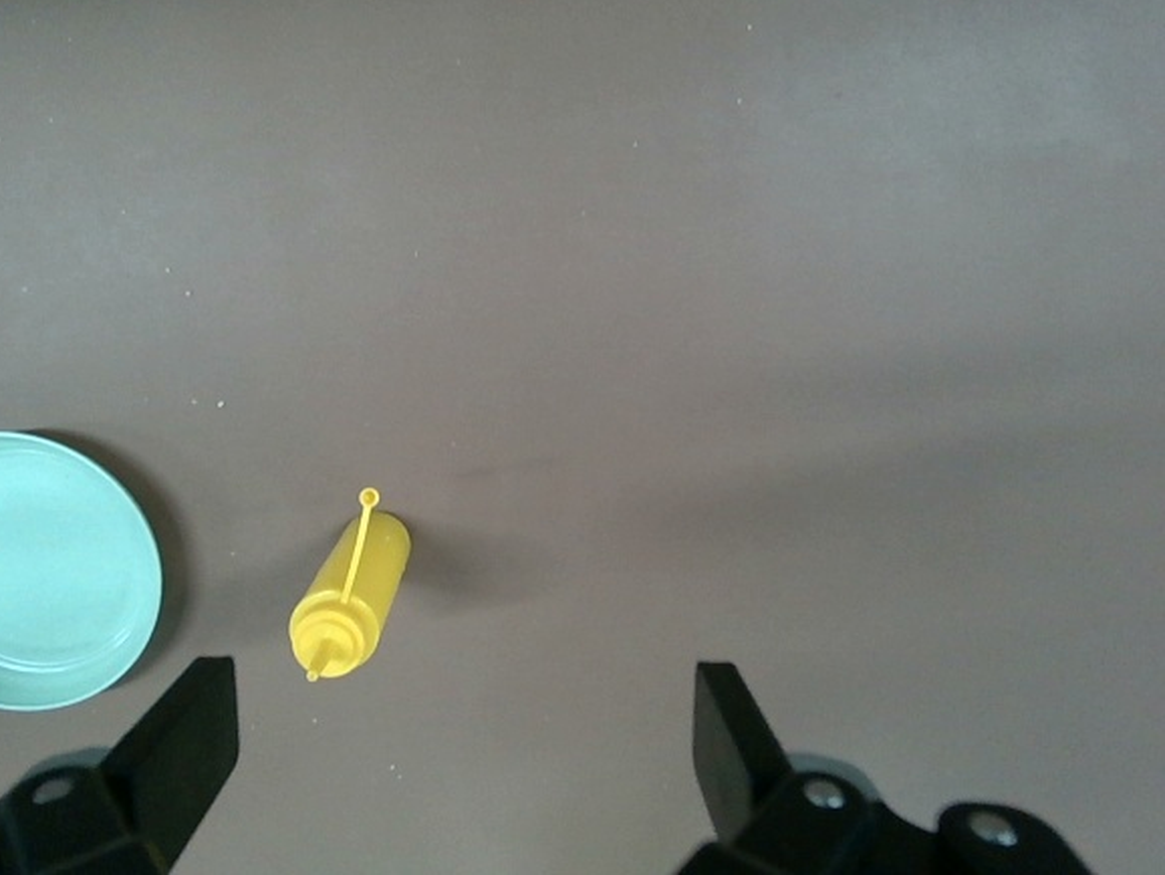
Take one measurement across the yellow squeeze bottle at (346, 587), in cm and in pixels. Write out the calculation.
Actual size ≈ 4.5 cm
Opposite edges: (319, 571), (388, 611)
Apparent size = √((388 - 319)² + (611 - 571)²) = 80 px
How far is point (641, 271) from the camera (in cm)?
51.6
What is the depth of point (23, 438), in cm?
50.9
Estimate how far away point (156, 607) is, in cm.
52.8
